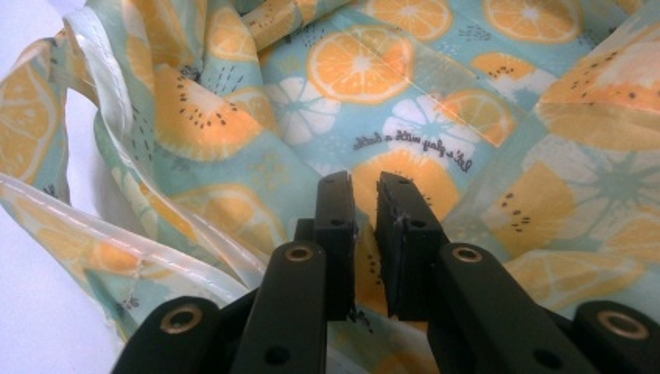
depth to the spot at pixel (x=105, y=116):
8.7 cm
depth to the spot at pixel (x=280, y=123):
15.5 cm
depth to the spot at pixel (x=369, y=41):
17.6 cm
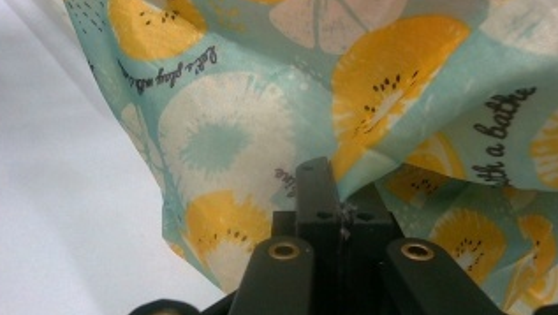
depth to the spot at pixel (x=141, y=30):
13.1 cm
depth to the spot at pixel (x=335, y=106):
10.7 cm
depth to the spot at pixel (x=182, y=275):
20.9 cm
